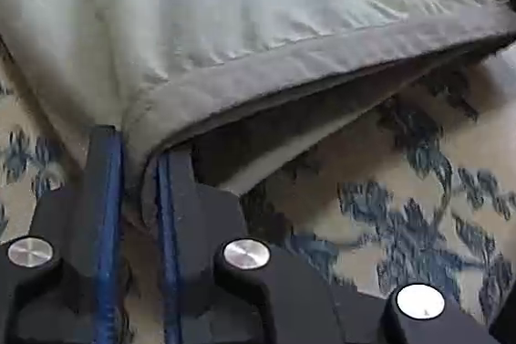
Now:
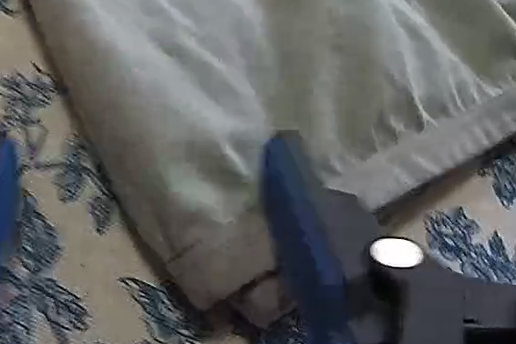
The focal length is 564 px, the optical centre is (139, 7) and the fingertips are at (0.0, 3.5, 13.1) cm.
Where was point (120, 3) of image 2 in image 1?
[62, 14]
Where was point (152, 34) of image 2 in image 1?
[91, 38]
